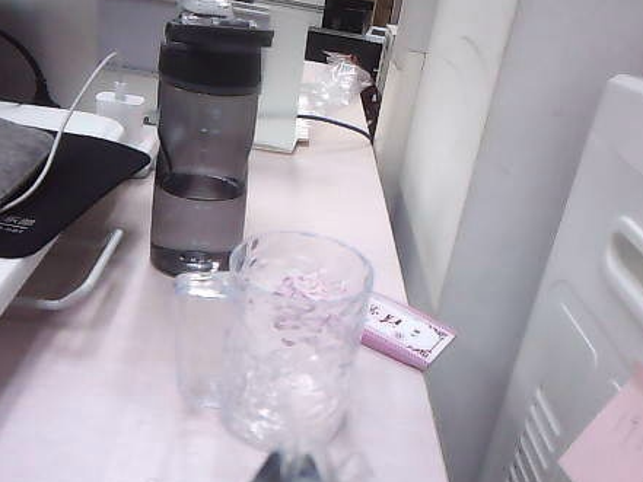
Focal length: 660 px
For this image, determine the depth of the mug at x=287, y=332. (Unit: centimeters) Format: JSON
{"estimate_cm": 34.1}

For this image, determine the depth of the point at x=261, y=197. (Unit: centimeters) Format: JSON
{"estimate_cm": 67.1}

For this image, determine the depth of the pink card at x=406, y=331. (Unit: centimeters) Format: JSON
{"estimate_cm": 46.6}

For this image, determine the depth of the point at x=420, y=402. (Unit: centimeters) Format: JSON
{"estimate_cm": 41.6}

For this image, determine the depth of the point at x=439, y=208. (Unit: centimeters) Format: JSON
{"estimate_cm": 58.8}

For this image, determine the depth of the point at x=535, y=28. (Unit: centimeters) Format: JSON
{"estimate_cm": 44.8}

